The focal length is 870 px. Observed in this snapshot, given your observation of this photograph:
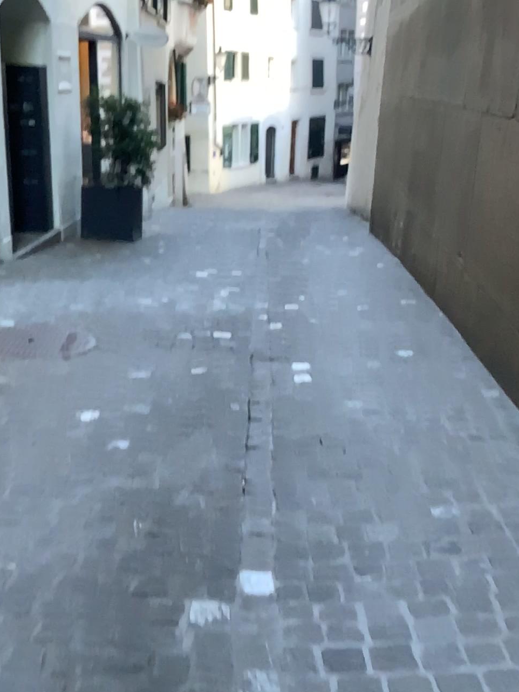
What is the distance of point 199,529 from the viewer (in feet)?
8.93

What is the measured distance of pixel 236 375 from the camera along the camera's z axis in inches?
173

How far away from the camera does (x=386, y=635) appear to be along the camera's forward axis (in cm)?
219

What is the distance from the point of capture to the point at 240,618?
7.39ft

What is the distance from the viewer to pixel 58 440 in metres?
3.41

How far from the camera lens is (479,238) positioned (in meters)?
4.75

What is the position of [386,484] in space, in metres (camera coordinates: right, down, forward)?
(0.44, 0.49, 3.08)

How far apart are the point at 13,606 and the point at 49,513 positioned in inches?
21.5

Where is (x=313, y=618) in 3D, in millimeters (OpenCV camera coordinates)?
(137, 695, 2259)

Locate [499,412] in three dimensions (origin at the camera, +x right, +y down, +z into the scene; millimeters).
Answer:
(1044, 288, 3817)

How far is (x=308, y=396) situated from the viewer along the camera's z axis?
4092 mm

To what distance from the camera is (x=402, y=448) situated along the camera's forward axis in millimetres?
3416

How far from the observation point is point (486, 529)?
107 inches
